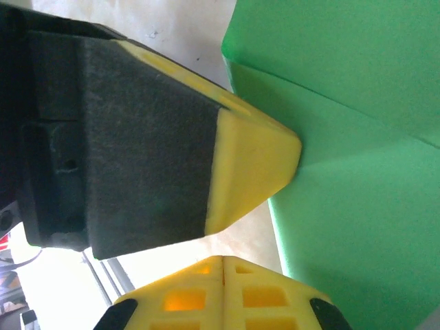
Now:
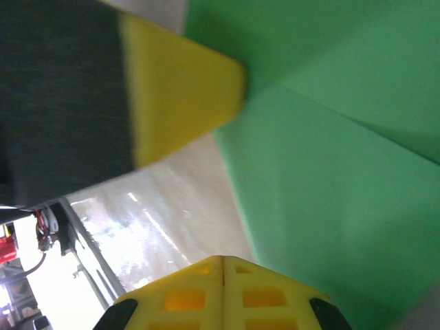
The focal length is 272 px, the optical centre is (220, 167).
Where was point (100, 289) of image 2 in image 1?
[103, 284]
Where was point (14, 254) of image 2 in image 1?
[6, 244]
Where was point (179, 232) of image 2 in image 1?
hidden
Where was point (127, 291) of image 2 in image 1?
[135, 287]
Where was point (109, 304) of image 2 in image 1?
[112, 300]
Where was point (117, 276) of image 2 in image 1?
[126, 271]
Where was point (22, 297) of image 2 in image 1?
[5, 290]
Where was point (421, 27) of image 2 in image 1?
out of view
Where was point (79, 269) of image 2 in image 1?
[82, 263]
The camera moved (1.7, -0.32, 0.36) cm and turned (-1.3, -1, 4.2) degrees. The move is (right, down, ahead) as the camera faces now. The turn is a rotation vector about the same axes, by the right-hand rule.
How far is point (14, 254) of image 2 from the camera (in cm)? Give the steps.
In image 1: (6, 244)
Lens distortion: small
Without the rotation = (6, 244) rotated by (1.3, 1, -4.2) degrees = (21, 251)
Parallax in x = 21 - 14 = 7 px, too small to triangulate
Depth by eye: about 73.4 cm
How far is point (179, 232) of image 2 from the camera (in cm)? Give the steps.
In image 1: hidden, so can't triangulate
Depth by eye: about 13.5 cm
